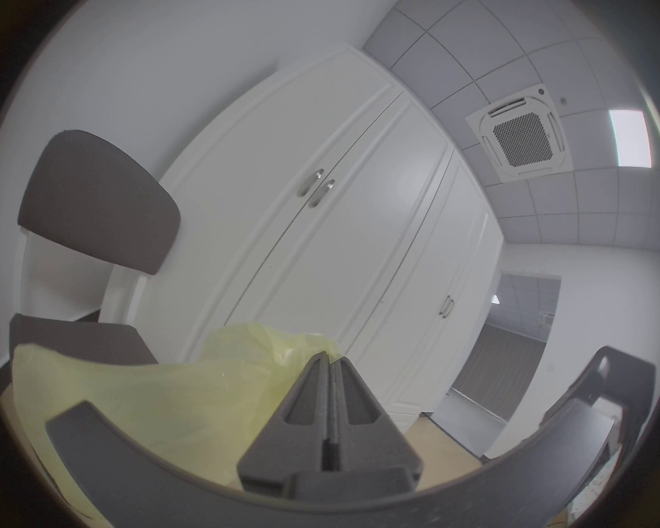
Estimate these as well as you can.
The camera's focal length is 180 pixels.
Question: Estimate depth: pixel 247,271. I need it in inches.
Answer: 18.0 in

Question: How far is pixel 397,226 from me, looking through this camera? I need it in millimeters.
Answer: 611 mm

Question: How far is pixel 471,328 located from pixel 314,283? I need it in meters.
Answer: 1.040 m

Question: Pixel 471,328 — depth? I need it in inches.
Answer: 34.7 in

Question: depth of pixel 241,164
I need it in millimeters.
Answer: 423 mm

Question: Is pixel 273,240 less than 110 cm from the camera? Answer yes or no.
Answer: yes

